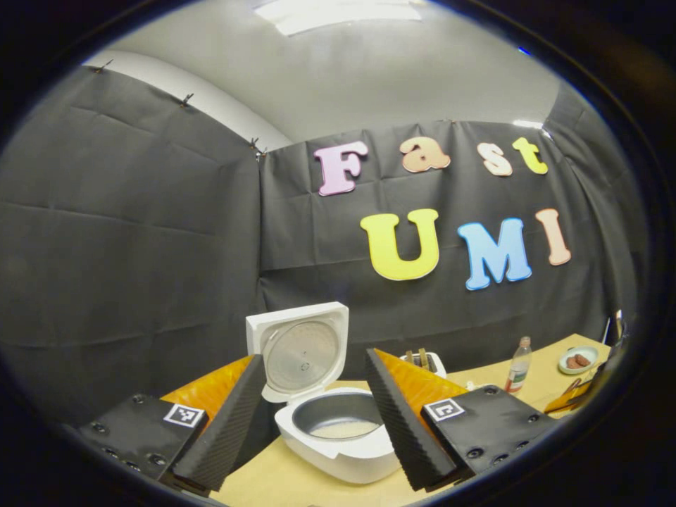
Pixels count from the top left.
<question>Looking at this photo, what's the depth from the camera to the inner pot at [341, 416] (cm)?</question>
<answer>Close to 45.0 centimeters.</answer>
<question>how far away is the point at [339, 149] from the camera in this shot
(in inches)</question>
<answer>46.0 inches from the camera.</answer>
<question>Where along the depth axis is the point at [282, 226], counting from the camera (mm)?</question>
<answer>The point at [282, 226] sits about 1135 millimeters away.</answer>
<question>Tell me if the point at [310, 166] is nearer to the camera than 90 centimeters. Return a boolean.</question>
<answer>false</answer>
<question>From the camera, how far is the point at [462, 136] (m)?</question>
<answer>That's 0.961 meters.</answer>
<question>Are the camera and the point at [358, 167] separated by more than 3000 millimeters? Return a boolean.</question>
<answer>false</answer>
